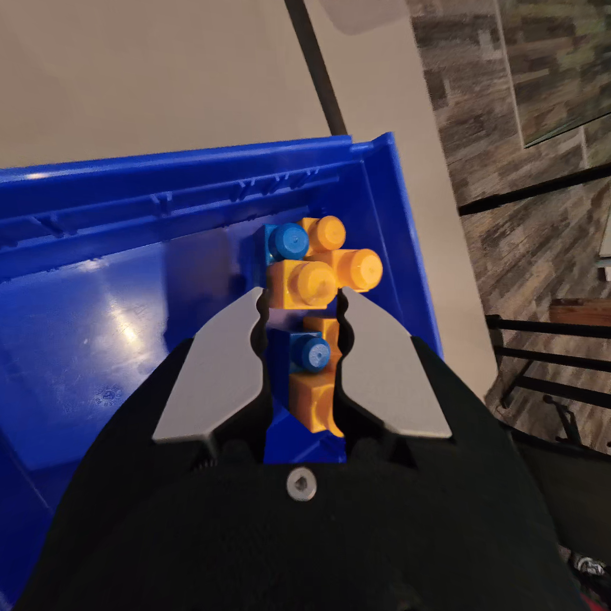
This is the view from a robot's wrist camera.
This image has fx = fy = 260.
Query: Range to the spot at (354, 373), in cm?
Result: 8 cm
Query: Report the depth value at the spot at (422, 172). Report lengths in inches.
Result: 13 in
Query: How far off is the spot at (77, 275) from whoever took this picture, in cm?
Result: 17 cm
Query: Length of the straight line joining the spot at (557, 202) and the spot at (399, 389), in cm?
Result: 323 cm
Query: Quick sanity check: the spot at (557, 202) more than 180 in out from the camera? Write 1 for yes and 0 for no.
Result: 0
